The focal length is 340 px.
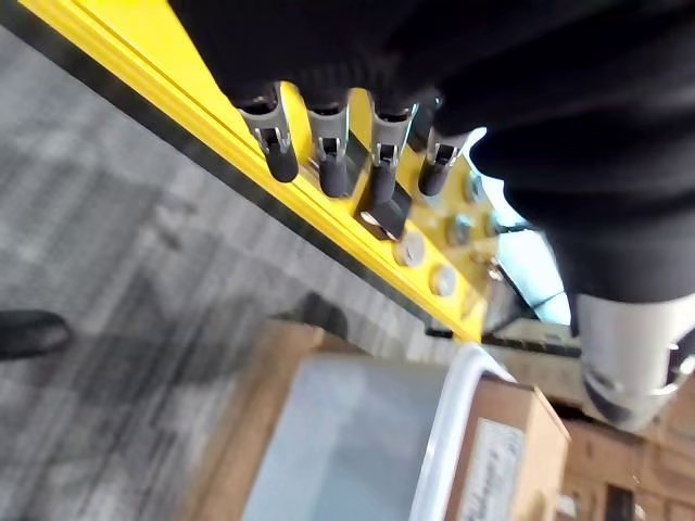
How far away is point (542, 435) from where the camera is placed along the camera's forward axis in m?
0.382

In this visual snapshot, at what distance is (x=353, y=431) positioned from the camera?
0.444m

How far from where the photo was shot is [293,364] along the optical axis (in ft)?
1.903

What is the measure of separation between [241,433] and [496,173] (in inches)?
24.19

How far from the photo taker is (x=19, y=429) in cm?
45.7

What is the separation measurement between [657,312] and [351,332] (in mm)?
835

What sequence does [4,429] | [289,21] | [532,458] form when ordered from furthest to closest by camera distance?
1. [4,429]
2. [532,458]
3. [289,21]

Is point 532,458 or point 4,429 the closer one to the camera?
point 532,458

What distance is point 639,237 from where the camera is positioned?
68mm

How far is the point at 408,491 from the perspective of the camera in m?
0.365

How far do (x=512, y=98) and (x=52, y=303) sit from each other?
0.633 metres

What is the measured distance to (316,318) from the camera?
2.789 ft

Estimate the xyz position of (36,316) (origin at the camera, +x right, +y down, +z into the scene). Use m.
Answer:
(-0.437, 0.050, 0.470)

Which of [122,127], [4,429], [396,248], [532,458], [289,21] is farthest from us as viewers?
[396,248]

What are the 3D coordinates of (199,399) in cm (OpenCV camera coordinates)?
(-28.8, 22.3, 63.6)

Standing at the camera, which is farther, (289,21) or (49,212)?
(49,212)

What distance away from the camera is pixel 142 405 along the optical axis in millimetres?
568

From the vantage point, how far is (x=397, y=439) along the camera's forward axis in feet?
1.312

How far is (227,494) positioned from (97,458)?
0.205 m

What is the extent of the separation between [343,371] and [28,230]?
0.478 meters

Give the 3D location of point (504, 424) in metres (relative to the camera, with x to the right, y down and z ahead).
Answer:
(0.166, 0.161, 0.379)

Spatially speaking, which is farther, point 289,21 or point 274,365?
point 274,365

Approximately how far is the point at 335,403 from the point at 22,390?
0.425 metres
